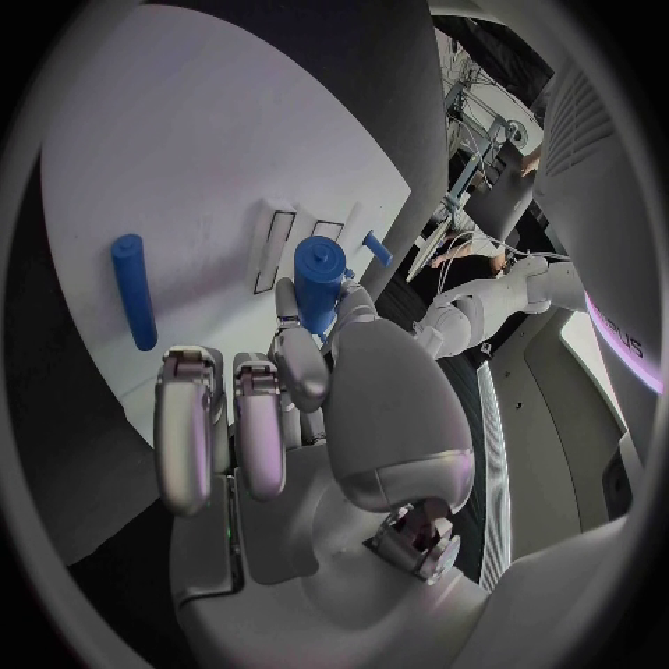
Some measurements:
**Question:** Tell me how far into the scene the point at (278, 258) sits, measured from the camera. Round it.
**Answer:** It's about 13 cm away.

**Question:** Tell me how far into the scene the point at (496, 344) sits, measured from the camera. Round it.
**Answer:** It's about 226 cm away.

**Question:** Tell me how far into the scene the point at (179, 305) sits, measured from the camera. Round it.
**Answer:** It's about 10 cm away.

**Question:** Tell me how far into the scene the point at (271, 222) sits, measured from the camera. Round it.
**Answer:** It's about 10 cm away.

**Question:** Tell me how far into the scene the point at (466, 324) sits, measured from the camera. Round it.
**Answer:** It's about 30 cm away.

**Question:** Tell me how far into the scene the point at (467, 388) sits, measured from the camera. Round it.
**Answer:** It's about 200 cm away.

